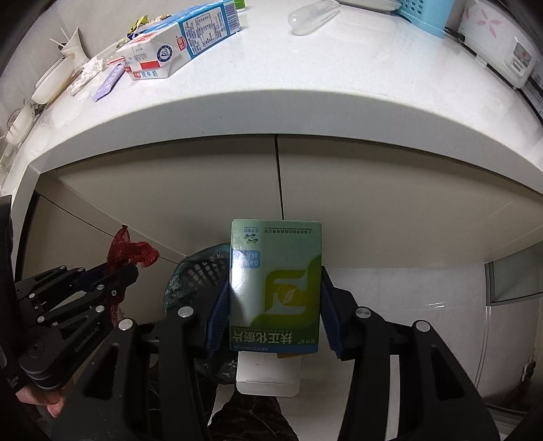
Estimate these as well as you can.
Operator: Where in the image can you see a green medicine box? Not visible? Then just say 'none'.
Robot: 275,288
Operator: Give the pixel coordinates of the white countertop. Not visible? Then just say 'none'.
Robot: 339,112
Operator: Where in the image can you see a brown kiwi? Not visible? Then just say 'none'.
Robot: none
